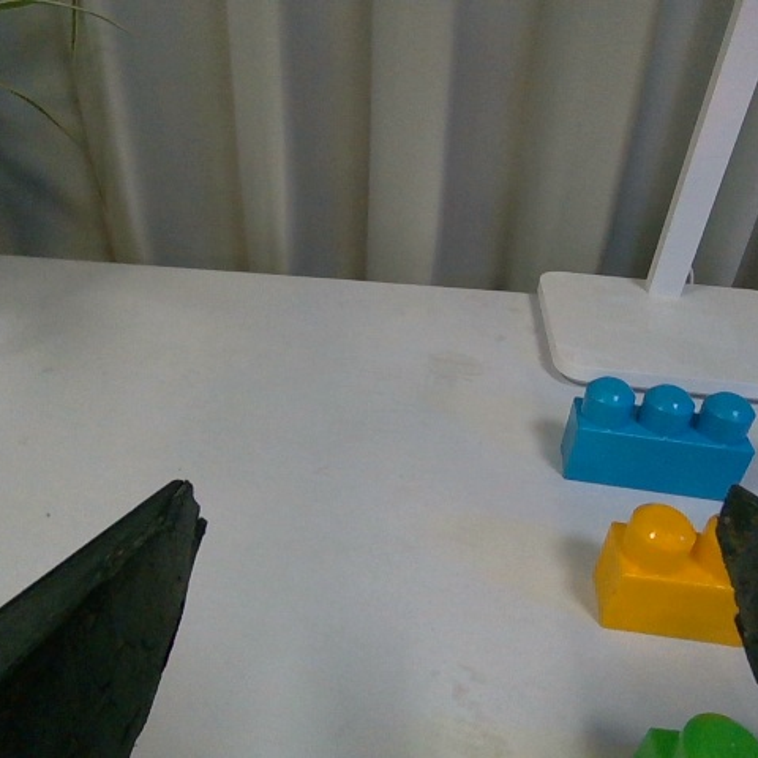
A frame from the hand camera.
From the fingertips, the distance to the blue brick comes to 275 millimeters.
